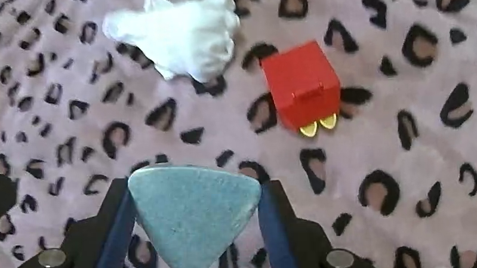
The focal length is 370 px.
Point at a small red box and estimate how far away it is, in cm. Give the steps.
Location: (301, 84)
Opposite edges: (289, 49), (319, 127)
Size in pixels = √((319 - 289)² + (127 - 49)²) = 84 px
Real size ≈ 6.5 cm
Distance from the camera = focal length · real size / size in pixels = 370 · 6.5 / 84 = 28.6 cm
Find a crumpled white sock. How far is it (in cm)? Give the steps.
Location: (181, 37)
Opposite edges: (170, 1), (172, 78)
Size in pixels = √((172 - 170)² + (78 - 1)²) = 77 px
Real size ≈ 7.1 cm
Distance from the camera = focal length · real size / size in pixels = 370 · 7.1 / 77 = 34.1 cm
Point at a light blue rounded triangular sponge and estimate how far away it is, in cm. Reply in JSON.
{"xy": [193, 215], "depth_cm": 11.7}
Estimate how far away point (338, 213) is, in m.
0.250
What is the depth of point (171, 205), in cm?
11.8
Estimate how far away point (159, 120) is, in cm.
34.8
